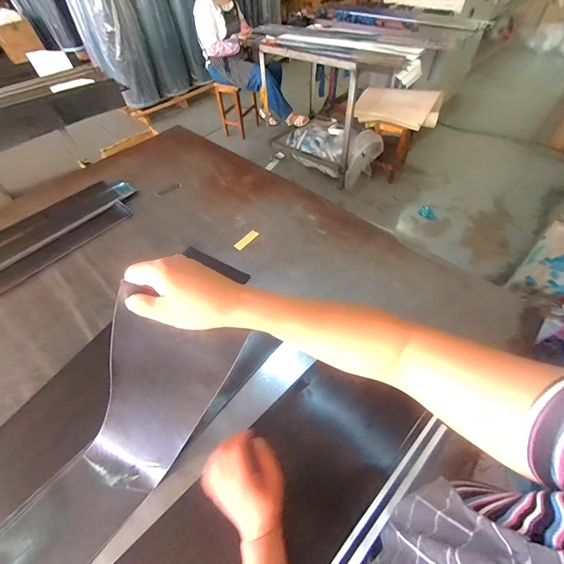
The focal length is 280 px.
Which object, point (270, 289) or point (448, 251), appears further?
point (448, 251)

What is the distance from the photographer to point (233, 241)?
84.4 centimetres

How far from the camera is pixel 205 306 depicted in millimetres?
269

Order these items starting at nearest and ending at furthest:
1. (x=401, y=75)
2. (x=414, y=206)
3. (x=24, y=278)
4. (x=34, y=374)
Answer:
(x=34, y=374), (x=24, y=278), (x=401, y=75), (x=414, y=206)

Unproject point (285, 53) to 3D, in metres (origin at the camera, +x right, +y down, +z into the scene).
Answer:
(0.022, -1.366, 1.687)

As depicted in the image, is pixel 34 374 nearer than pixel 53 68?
Yes

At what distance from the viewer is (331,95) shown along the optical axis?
2.339 m

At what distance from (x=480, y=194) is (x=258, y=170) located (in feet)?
6.028

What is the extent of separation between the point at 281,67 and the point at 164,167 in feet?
5.931

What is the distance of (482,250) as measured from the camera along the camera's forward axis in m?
1.702

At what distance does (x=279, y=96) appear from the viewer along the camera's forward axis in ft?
7.510

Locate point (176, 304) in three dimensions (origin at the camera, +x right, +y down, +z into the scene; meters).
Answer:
(-0.102, 0.021, 0.273)

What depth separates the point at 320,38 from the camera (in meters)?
1.855

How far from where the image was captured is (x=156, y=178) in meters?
1.050

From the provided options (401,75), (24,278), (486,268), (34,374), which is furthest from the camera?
(486,268)

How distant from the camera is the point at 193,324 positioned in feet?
0.902

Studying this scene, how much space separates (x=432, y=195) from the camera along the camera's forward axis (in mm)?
2013

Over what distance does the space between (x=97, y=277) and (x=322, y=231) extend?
2.183 feet

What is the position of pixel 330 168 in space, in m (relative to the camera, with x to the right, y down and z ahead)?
(0.368, -0.866, 2.150)

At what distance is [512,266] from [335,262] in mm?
1304

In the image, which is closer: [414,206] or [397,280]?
[397,280]

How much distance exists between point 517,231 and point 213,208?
182.9cm

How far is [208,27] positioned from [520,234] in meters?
2.522
